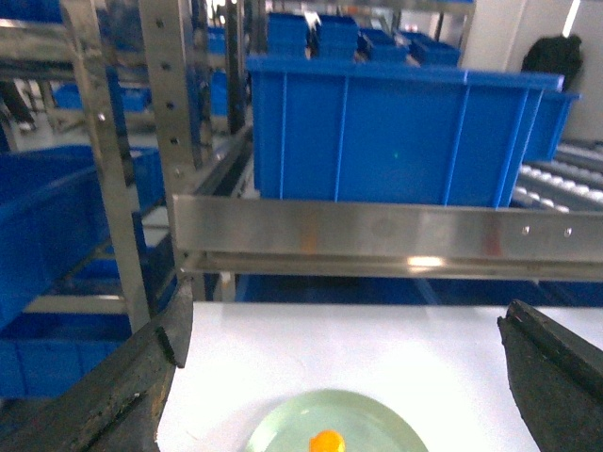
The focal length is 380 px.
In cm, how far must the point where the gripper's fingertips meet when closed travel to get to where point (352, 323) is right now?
43.7

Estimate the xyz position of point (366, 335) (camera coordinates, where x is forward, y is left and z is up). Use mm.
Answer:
(505, -75, -135)

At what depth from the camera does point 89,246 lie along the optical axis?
69.7cm

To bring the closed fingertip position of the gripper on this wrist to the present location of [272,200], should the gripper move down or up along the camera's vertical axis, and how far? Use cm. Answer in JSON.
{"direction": "up", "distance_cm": 6.3}

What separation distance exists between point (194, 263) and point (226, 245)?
0.182 ft

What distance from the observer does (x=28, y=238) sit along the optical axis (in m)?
0.610

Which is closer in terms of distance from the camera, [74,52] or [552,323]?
[552,323]

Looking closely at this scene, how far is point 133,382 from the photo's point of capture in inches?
2.91

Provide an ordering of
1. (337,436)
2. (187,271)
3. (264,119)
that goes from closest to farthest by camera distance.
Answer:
(337,436) < (264,119) < (187,271)

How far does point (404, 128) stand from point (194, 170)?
28.8cm

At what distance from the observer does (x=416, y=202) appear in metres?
0.469

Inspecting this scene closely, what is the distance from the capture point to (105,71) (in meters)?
0.467

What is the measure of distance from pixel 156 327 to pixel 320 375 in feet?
1.288

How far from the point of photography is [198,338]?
19.03 inches

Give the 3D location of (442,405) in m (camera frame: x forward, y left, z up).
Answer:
(0.422, -0.148, -0.192)

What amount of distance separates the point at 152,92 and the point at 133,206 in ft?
0.585

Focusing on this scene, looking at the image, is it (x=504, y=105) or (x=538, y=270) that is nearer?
(x=504, y=105)

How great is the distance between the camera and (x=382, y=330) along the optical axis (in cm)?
51.4

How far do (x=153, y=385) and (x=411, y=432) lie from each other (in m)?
0.359

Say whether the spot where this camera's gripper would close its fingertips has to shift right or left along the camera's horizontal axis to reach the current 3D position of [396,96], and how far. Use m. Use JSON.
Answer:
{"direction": "right", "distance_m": 0.086}

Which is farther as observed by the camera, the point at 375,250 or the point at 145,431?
the point at 375,250

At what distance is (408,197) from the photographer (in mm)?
466

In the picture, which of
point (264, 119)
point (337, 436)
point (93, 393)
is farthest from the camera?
point (264, 119)

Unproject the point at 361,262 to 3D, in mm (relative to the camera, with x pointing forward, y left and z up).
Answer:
(490, -66, -36)

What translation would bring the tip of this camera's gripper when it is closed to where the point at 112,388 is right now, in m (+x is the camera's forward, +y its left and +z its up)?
(-0.031, 0.045, -0.006)

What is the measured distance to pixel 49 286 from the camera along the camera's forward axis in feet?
2.176

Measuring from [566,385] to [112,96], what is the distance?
0.554m
